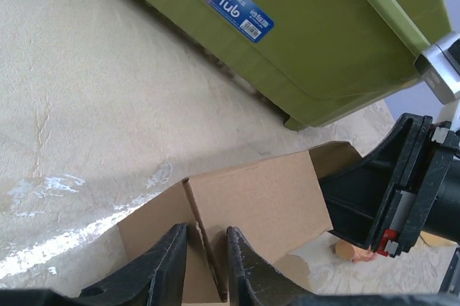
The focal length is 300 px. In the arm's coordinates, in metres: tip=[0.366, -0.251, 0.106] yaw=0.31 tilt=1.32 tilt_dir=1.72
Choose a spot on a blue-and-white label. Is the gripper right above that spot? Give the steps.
Blue-and-white label: at (237, 14)
Going straight down, the gripper lands at: (206, 232)
Error right in the picture ≈ 0.034 m
Error up in the picture ≈ 0.200 m
Picture right, in the arm's axes = (cos(yaw), sin(yaw)) = (cos(0.31), sin(0.31)) = (0.952, 0.305)
Picture up, in the arm's axes = (-sin(yaw), cos(yaw)) = (-0.305, 0.952)
Move = error right × picture right + error up × picture up = 0.034 × (0.952, 0.305) + 0.200 × (-0.305, 0.952) = (-0.029, 0.201) m
Goal = tip + move = (0.366, -0.251) + (-0.029, 0.201) = (0.337, -0.050) m
Length of the move = √((-0.029)² + 0.201²) = 0.203 m
Lined up (within 0.02 m)? 0.203 ≥ 0.02, so no
